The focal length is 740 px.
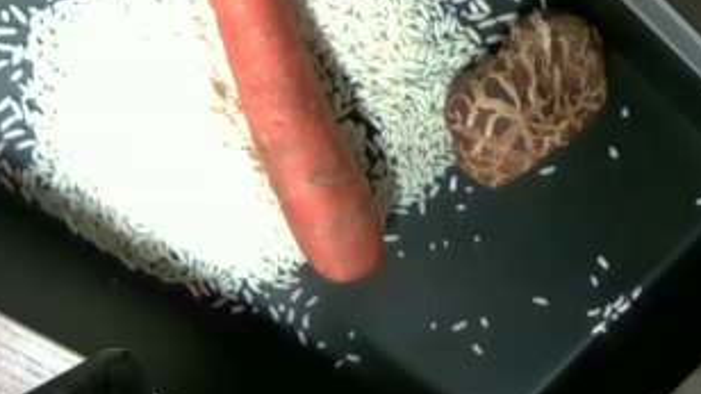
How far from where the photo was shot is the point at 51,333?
0.248 metres

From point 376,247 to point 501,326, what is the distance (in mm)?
75

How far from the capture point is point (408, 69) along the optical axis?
24.8 cm

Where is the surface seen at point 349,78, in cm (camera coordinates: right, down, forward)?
(0.0, -4.0, 25.0)

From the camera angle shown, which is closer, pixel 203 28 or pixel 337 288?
pixel 203 28

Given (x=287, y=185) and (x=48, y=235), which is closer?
(x=287, y=185)

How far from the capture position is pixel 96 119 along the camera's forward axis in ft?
0.851

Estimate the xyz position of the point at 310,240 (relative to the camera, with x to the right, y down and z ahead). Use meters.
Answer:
(-0.011, 0.013, 0.245)

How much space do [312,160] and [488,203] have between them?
0.238ft

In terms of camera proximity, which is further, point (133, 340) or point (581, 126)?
point (133, 340)

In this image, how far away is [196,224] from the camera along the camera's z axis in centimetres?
27.5

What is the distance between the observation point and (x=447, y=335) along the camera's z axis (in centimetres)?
29.5

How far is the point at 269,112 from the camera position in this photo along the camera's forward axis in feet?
0.759

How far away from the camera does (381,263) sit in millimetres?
281

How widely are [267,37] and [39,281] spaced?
10.9 centimetres

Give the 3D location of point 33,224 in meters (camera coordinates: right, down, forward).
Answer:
(-0.103, 0.008, 0.273)

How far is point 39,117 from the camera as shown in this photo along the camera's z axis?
25.9 centimetres

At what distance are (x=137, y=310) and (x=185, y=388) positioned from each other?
0.033 meters

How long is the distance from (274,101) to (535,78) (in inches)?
3.19

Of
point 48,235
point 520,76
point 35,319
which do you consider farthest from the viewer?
point 48,235

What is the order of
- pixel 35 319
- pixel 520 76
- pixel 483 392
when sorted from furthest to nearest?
1. pixel 483 392
2. pixel 35 319
3. pixel 520 76

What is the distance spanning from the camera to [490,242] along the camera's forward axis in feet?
0.908

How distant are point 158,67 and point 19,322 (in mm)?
86
